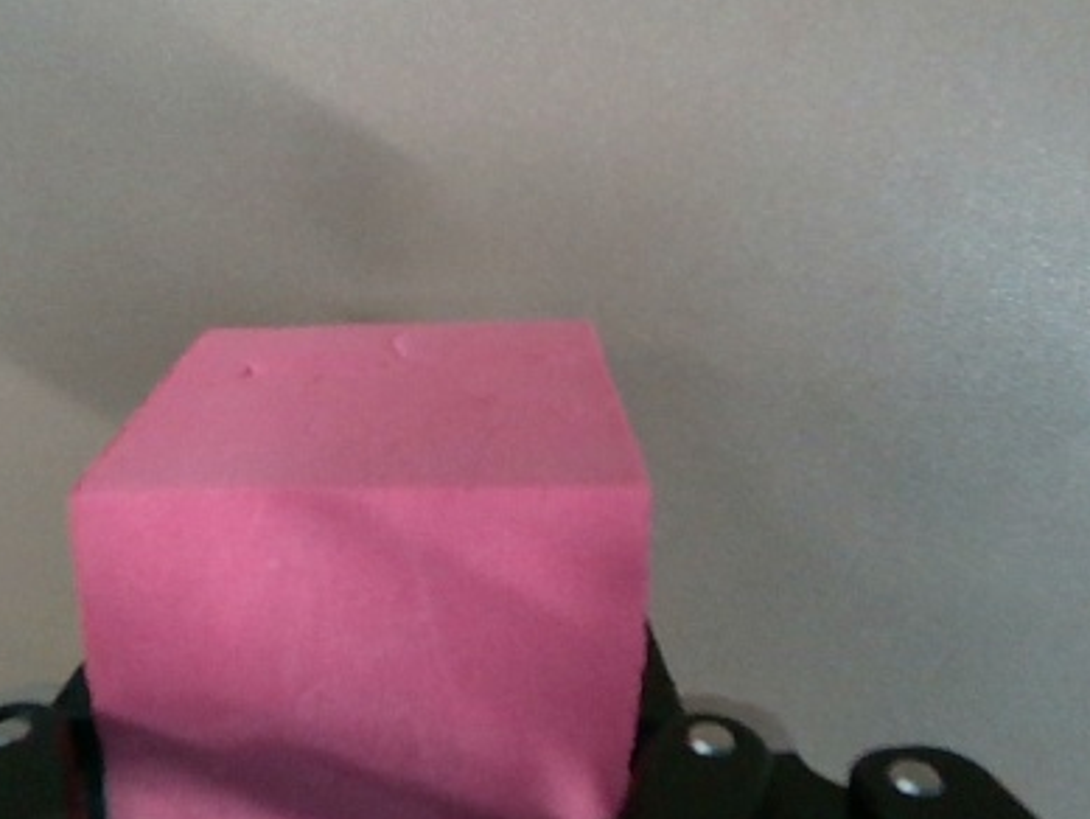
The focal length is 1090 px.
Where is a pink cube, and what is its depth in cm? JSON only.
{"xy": [365, 539], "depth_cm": 11.1}
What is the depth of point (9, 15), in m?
0.221
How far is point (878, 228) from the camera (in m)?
0.220
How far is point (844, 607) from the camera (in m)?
0.238
